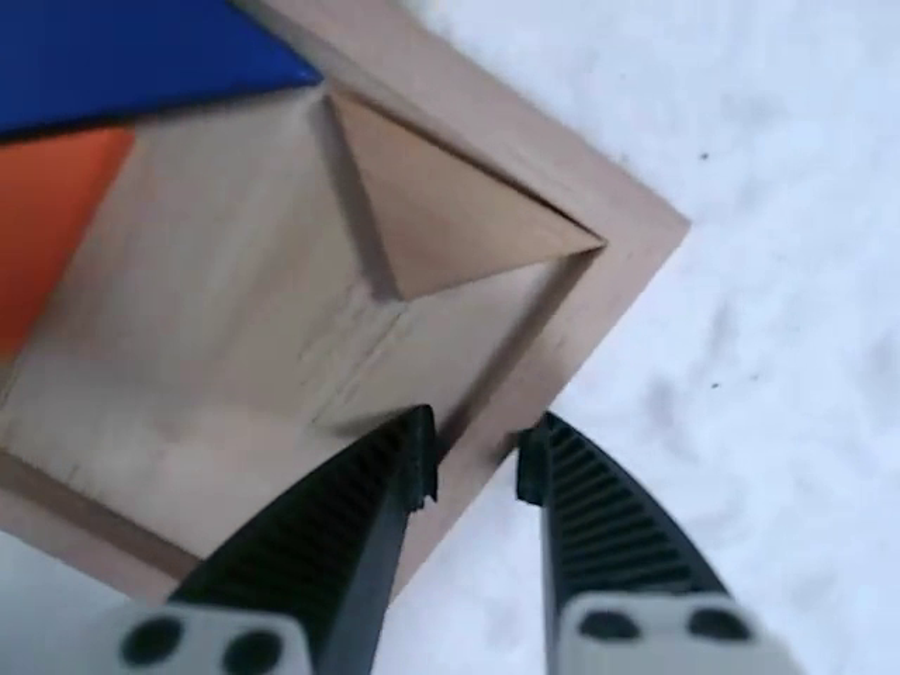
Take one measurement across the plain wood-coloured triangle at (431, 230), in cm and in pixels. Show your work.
True size ~ 2.4 cm
Edges: (398, 290), (469, 164)
Apparent size = sqrt((469 - 398)**2 + (290 - 164)**2) = 145 px
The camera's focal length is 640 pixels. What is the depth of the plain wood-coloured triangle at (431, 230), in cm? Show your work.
Distance = focal length * true size / apparent size = 640 * 2.4 / 145 = 10.6 cm
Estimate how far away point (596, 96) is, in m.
0.104
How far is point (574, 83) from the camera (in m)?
0.104
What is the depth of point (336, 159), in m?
0.107
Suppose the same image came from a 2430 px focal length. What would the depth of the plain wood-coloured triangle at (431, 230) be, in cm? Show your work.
Distance = focal length * true size / apparent size = 2430 * 2.4 / 145 = 40.2 cm
